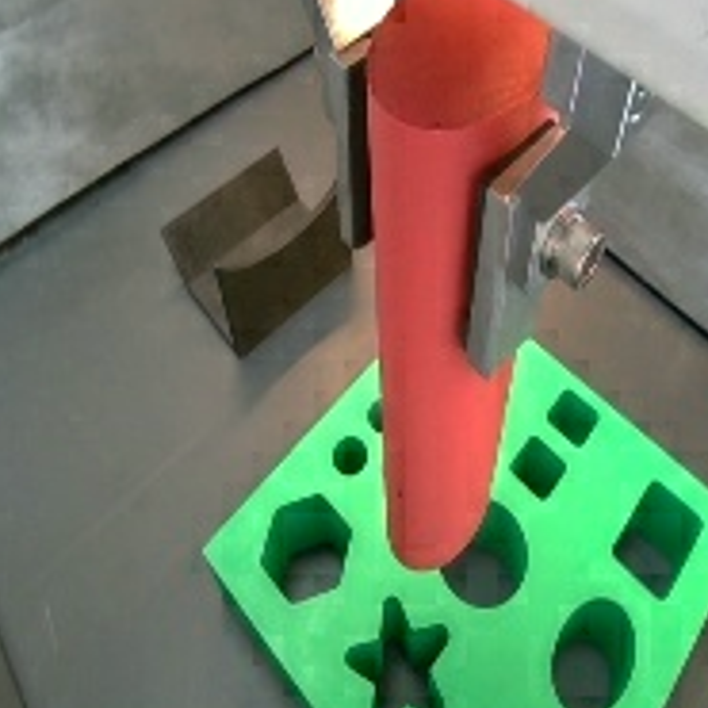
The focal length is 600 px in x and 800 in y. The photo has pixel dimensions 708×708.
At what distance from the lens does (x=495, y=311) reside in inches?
5.15

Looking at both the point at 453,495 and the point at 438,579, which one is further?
the point at 438,579

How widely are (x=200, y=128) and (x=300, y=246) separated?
230 mm

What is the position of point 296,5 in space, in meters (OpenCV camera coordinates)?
(-0.063, -0.290, 0.685)

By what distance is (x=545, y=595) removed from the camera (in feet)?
1.062

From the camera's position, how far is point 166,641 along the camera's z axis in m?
0.379

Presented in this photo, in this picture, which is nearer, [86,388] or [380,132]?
[380,132]

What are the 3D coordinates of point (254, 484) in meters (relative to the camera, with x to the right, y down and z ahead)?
(-0.070, 0.070, 0.430)

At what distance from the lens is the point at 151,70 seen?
616 mm

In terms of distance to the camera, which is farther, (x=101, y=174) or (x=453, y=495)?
(x=101, y=174)

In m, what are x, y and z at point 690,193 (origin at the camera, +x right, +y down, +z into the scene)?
(0.275, -0.099, 0.474)

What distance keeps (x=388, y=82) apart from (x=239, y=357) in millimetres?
383

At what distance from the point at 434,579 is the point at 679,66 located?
0.947ft

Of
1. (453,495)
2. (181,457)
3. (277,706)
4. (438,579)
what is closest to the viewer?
(453,495)

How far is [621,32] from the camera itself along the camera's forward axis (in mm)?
75

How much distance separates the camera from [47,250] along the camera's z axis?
22.12 inches

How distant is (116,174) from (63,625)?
0.343m

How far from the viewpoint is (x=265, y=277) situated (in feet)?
1.520

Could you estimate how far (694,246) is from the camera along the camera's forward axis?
47.1cm

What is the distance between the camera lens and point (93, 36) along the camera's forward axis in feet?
1.953

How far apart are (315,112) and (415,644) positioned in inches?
17.48

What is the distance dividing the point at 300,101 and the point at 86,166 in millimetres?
217

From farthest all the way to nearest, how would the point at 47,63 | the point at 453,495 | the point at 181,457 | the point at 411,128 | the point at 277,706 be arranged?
the point at 47,63 → the point at 181,457 → the point at 277,706 → the point at 453,495 → the point at 411,128
